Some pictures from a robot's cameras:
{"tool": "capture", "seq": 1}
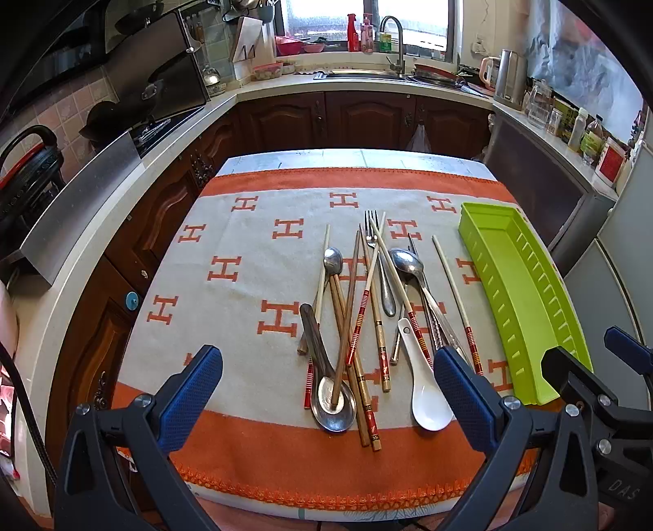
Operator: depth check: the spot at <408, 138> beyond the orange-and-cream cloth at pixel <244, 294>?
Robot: yes
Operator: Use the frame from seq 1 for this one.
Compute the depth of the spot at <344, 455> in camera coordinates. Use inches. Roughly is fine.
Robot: ~7 in
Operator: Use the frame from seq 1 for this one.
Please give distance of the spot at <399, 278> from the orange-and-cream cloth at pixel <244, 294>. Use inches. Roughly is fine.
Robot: ~8 in
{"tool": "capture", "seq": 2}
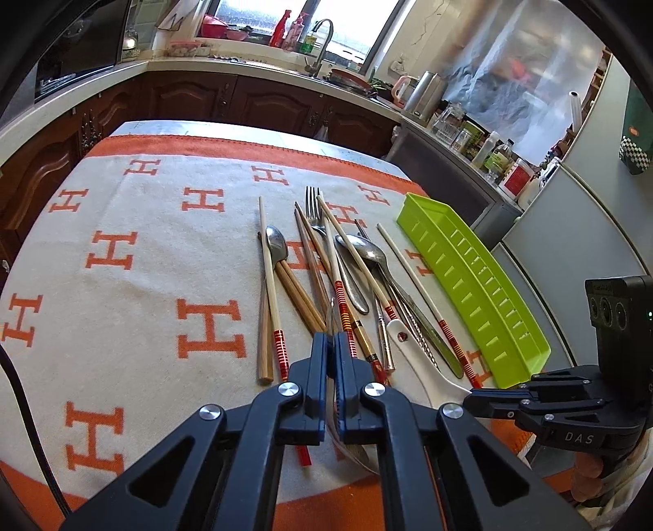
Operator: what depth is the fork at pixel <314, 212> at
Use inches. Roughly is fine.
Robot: ~11 in
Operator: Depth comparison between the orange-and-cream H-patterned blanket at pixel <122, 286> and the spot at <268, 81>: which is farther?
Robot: the spot at <268, 81>
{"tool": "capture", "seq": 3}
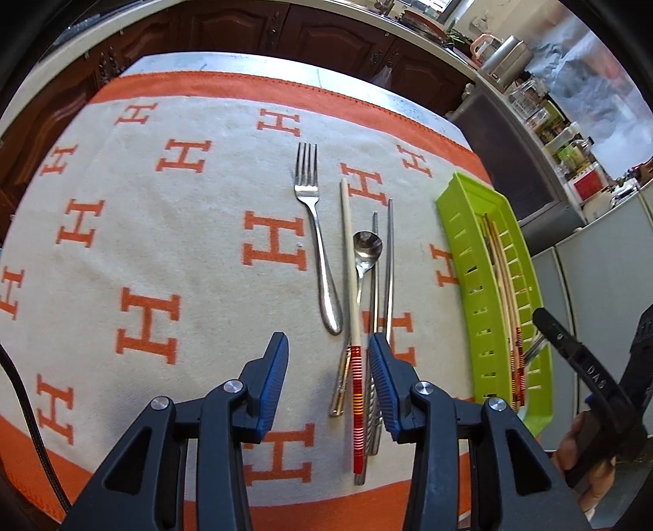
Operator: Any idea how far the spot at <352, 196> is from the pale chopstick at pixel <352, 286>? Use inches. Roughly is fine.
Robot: ~4 in
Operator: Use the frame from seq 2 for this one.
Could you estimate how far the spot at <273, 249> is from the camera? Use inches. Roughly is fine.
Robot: ~8 in
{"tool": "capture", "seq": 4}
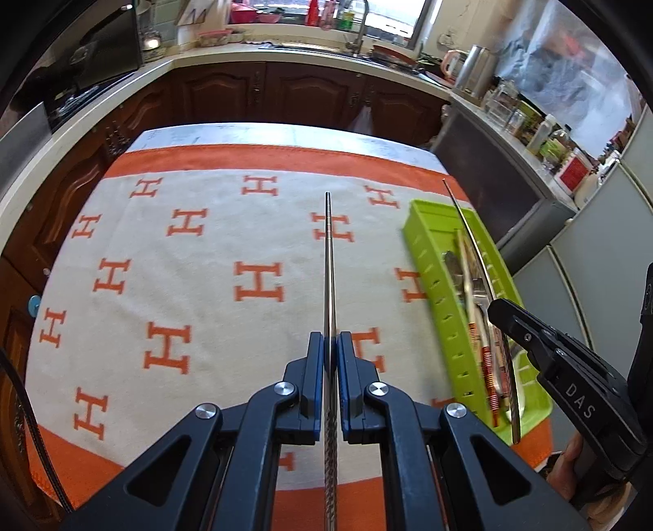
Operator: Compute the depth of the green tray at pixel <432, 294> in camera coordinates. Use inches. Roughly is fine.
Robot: ~10 in
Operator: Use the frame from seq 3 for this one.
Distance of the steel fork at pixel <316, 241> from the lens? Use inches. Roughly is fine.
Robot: ~8 in
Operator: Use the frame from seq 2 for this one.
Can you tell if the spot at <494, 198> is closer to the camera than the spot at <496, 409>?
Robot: no
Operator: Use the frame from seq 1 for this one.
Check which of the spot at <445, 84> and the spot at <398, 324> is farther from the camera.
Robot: the spot at <445, 84>
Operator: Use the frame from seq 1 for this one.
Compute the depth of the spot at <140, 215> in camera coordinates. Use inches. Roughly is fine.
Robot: ~16 in
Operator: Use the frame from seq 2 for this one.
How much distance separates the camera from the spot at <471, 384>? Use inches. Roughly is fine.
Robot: ~8 in
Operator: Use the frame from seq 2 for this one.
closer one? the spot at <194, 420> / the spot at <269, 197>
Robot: the spot at <194, 420>
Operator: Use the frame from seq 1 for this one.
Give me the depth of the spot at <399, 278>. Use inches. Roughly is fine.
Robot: ~12 in
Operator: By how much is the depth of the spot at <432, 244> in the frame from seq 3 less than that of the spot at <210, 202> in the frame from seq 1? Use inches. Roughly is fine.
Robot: 8 in
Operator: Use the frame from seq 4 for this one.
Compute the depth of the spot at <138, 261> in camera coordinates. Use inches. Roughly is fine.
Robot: ~9 in
